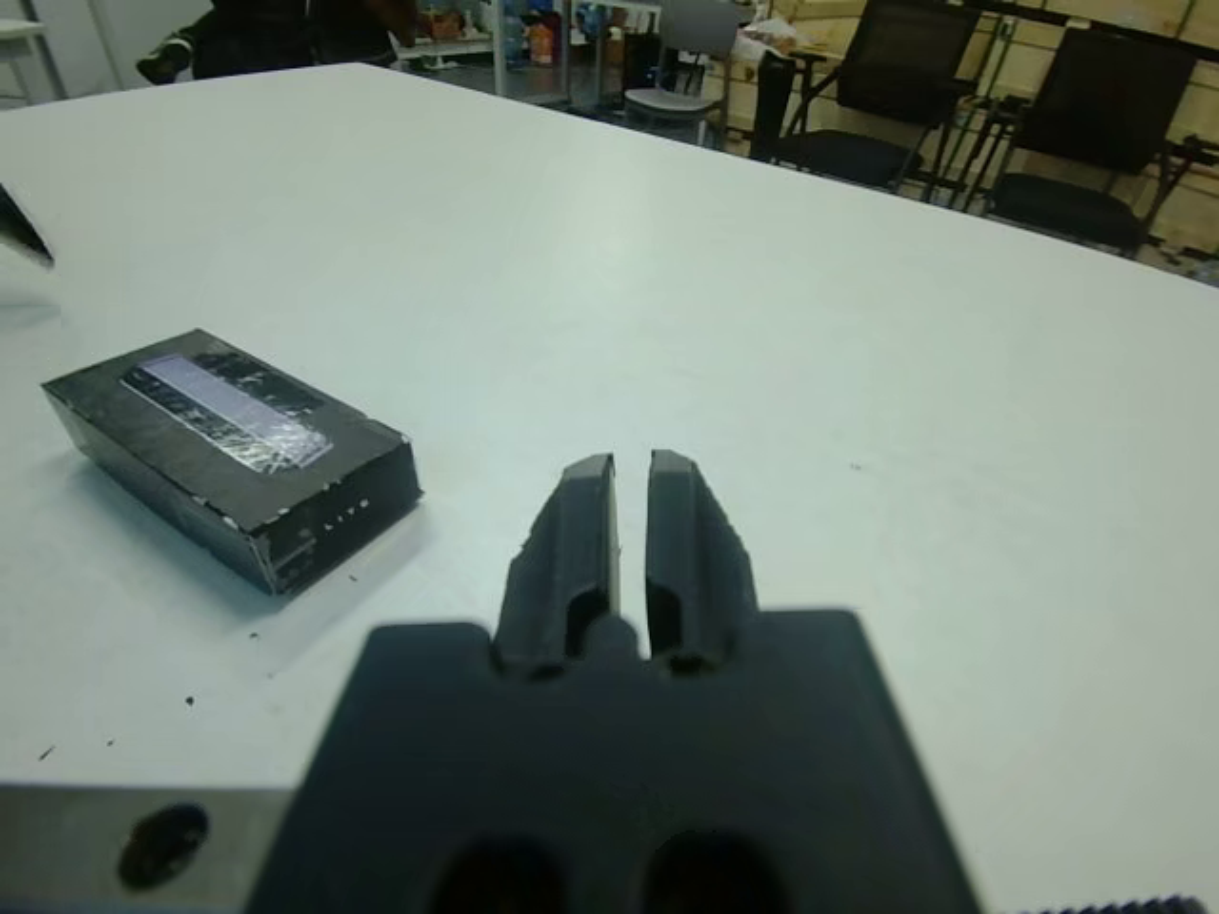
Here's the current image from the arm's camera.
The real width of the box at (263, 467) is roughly 5.9 centimeters.
